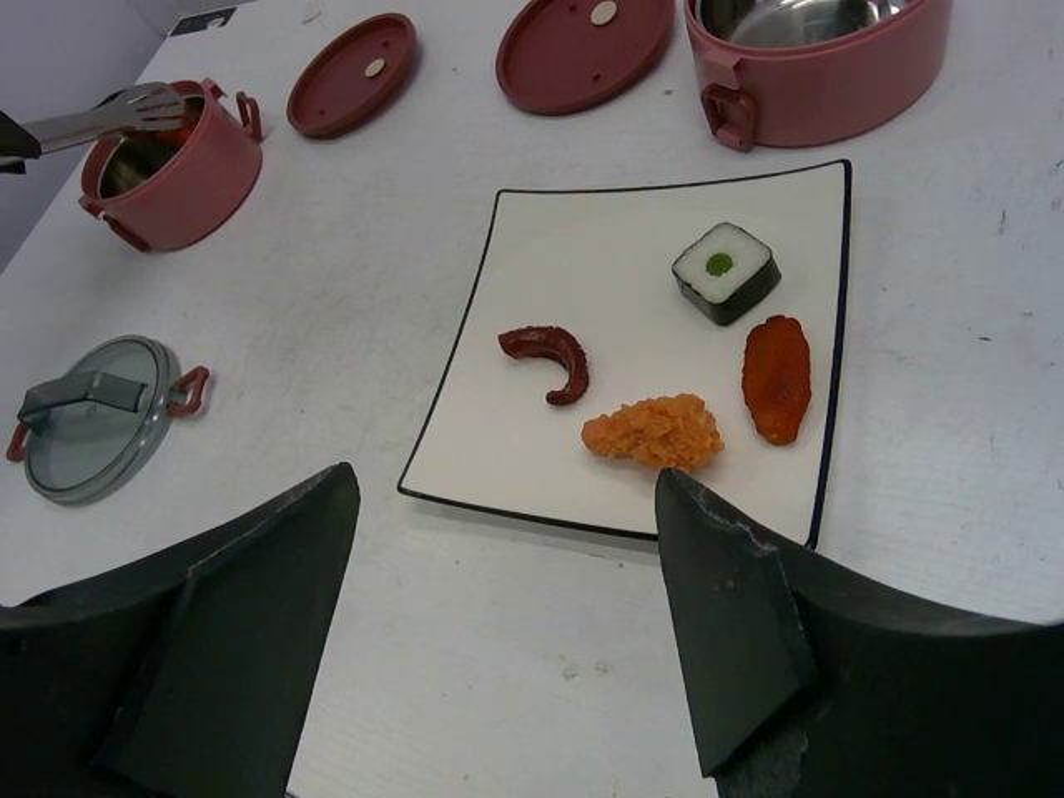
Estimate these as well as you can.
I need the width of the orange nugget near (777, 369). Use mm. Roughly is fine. 31
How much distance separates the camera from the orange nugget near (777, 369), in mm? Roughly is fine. 305
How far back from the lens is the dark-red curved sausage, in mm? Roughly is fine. 371
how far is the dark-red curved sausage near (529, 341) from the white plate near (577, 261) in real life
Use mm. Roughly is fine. 70
